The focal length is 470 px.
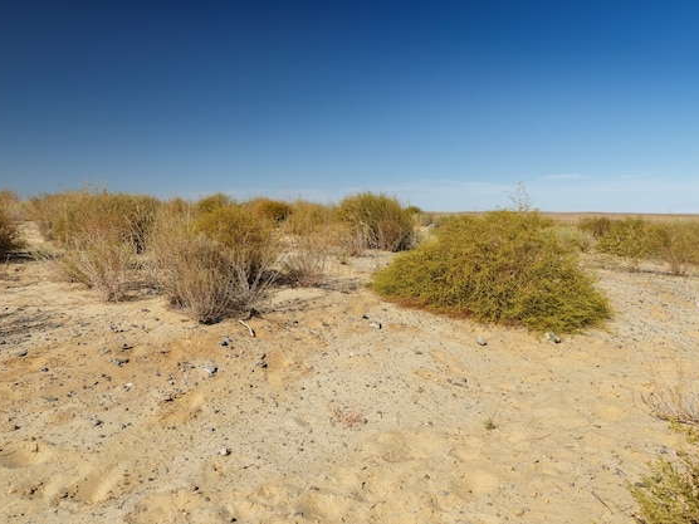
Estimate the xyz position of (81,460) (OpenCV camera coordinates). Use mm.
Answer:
(-1590, 1177, 2781)

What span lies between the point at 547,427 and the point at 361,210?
8.69 meters

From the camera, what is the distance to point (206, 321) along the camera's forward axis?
4.98 metres

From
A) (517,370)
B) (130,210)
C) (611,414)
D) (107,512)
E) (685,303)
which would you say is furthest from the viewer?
(130,210)

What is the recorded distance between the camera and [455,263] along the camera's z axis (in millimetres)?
5861

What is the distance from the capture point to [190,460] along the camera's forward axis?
113 inches

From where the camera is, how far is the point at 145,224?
8.35m

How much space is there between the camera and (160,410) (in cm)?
343

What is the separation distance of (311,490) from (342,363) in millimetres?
1849

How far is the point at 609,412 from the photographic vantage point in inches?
147

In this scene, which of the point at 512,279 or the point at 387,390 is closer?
the point at 387,390

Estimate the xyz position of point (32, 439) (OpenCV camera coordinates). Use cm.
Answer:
(-199, 111, 295)

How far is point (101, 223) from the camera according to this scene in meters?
8.20

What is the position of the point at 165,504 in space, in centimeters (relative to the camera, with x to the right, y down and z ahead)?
(-96, 126, 245)

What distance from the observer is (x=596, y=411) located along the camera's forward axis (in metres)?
3.77

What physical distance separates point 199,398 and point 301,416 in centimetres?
81

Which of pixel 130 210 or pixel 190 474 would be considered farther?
pixel 130 210

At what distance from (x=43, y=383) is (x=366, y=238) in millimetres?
7871

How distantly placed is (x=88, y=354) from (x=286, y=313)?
6.91 ft

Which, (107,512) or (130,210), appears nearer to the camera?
(107,512)

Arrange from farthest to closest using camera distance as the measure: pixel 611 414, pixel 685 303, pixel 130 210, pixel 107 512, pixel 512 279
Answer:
pixel 130 210 → pixel 685 303 → pixel 512 279 → pixel 611 414 → pixel 107 512

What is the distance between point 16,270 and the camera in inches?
288

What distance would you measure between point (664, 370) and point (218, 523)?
14.5 feet
